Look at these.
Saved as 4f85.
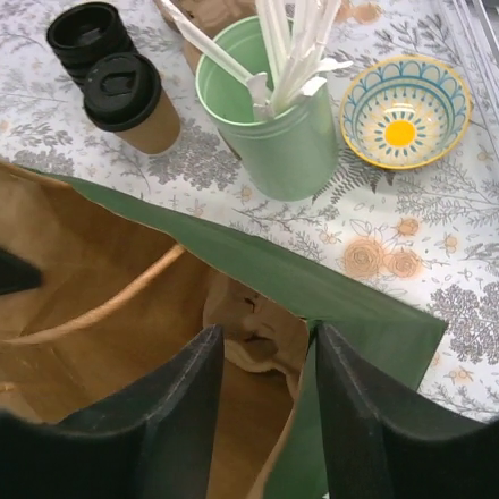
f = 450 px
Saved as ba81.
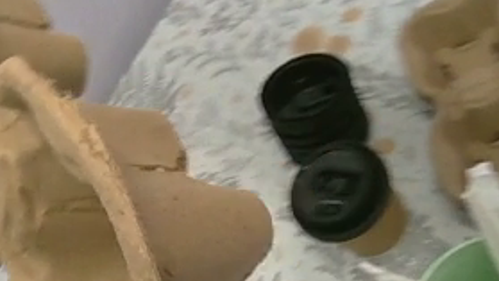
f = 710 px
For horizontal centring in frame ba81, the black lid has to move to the left.
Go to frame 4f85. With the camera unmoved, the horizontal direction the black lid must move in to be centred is right.
